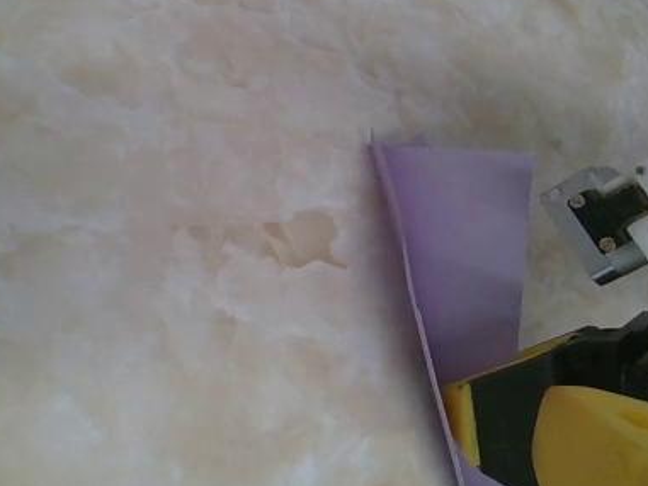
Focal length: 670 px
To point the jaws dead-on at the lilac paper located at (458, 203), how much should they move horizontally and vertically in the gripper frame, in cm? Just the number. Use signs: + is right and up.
(10.5, -8.6)
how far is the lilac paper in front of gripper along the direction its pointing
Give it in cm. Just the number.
22.2
